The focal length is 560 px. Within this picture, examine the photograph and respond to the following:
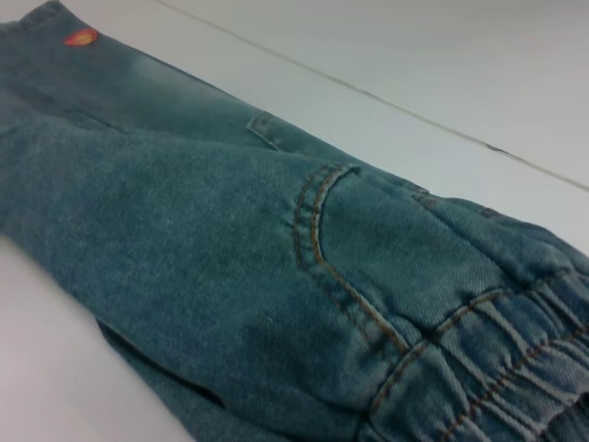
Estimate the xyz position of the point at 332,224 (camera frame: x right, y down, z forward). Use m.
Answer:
(0.015, 0.001, 0.263)

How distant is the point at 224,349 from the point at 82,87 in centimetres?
23.9

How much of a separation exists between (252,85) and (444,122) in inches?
5.46

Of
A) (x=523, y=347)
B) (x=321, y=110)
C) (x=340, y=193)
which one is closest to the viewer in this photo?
(x=523, y=347)

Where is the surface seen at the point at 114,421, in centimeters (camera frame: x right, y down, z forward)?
(-7.3, 7.8, 22.2)

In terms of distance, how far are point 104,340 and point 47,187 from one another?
89 millimetres

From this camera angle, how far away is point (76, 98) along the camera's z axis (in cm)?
36.5

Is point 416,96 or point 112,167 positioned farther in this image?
point 416,96

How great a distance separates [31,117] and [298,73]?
0.19m

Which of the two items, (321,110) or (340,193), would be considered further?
(321,110)

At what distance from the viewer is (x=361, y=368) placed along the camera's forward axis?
0.21 meters

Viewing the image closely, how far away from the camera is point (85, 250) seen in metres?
0.27

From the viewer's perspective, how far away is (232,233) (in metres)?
0.26

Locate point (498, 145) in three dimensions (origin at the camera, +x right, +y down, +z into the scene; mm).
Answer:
(129, -51, 367)

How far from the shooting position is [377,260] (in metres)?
0.25

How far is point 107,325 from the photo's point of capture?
254mm

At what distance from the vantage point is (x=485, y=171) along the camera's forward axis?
33.8 cm

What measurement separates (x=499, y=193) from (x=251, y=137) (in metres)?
0.15

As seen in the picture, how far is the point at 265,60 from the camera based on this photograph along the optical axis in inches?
17.55

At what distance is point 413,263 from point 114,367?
0.14m

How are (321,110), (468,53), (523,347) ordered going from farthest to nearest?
(468,53), (321,110), (523,347)

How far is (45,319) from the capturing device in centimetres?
25.7
